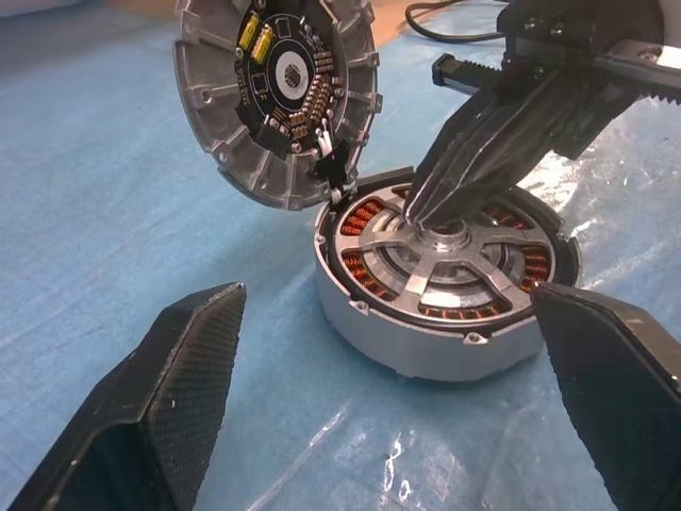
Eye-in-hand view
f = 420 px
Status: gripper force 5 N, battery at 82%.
1. Could you work out the distance between the copper-coiled round motor housing at (426, 341) and the spot at pixel (439, 268)? I need it in mm. Answer in JSON.
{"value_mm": 31}
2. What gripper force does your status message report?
5 N
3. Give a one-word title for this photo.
Disassembly
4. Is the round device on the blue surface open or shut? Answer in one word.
Open
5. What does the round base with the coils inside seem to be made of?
It seems to be made mostly of grey metal.
